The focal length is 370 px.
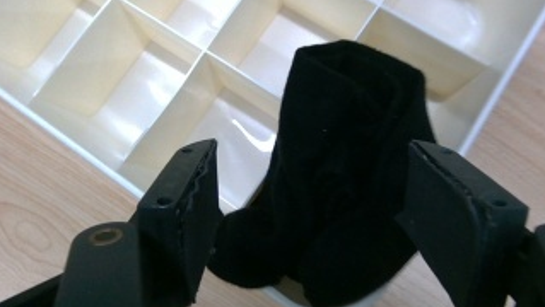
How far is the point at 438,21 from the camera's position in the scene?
0.218m

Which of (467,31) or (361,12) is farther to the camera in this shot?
(467,31)

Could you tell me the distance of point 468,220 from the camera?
2.74 inches

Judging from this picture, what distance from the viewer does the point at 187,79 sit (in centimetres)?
17.2

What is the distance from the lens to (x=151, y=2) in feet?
0.688

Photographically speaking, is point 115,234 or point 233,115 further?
point 233,115

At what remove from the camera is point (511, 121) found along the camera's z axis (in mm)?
206

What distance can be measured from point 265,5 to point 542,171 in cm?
17.8

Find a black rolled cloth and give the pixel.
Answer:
(351, 186)

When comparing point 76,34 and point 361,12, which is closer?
point 361,12

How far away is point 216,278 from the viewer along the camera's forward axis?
8.07 inches

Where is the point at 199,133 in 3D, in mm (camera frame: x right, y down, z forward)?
(-42, -12, 216)

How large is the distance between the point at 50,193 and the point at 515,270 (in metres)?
0.233

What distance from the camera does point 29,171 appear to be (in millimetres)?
225

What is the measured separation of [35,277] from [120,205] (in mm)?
62

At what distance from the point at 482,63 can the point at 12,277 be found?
0.271 m

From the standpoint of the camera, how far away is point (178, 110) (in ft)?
0.602

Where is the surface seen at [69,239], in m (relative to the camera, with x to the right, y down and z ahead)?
(-0.117, 0.049, 0.216)
